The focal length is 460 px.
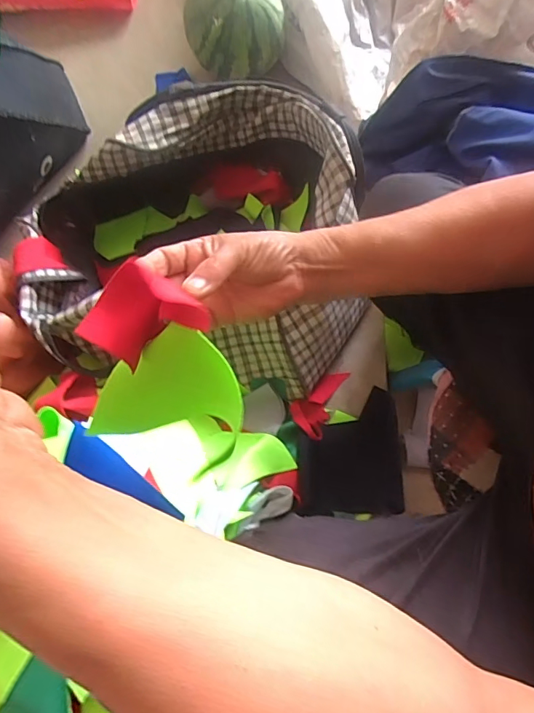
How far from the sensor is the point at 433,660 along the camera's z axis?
0.172 metres

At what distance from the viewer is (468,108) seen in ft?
2.023

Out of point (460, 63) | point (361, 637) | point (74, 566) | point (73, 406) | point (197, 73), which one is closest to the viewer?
point (74, 566)

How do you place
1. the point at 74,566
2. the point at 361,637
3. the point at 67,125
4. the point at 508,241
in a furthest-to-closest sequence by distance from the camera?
1. the point at 67,125
2. the point at 508,241
3. the point at 361,637
4. the point at 74,566

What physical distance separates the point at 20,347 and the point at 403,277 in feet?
1.692

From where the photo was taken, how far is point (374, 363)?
69.8 centimetres

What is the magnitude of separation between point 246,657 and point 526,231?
1.042ft

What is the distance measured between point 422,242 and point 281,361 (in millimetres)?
308

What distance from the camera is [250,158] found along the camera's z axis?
68.2 centimetres

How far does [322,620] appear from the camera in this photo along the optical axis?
16.3cm

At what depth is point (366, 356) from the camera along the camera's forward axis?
70.0cm

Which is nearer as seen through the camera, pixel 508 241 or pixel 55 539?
pixel 55 539

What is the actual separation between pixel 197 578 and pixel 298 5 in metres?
0.915

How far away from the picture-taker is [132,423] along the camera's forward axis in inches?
15.13

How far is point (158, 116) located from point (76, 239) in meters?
0.225

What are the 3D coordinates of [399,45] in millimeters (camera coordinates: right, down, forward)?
(192, -451, 648)

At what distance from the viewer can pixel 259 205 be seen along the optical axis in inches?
27.43

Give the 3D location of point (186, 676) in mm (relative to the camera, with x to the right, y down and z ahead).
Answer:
(-23, 92, 135)

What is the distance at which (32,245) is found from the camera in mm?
601

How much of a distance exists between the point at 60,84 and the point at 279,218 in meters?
0.424

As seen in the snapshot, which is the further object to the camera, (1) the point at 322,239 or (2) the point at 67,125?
(2) the point at 67,125

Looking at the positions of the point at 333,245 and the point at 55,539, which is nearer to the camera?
the point at 55,539

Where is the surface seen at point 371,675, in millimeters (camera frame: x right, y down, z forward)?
(34, 104, 153)
